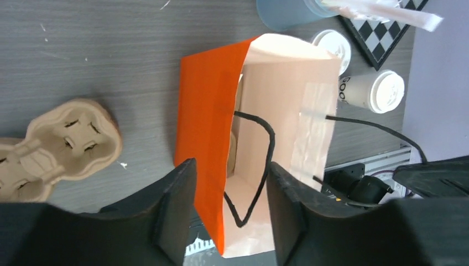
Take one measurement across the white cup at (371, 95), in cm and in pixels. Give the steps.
Physical span ≈ 8.2 cm
Opposite edges: (368, 74), (375, 111)
Span in the image = √((375 − 368)² + (111 − 74)²) = 38 px
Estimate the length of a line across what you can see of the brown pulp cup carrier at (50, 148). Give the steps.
Physical span ≈ 9.3 cm
Opposite edges: (34, 119), (67, 179)
Span in the image = √((67 − 34)² + (179 − 119)²) = 68 px
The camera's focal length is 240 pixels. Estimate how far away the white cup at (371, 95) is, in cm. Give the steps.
Distance = focal length × physical span / span in the image = 240 × 8.2 / 38 = 51.8 cm
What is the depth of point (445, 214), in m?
0.033
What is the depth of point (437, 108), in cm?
66.6
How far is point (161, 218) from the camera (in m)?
0.075
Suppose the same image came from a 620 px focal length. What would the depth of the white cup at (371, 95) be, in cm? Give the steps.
Distance = focal length × physical span / span in the image = 620 × 8.2 / 38 = 133.8 cm
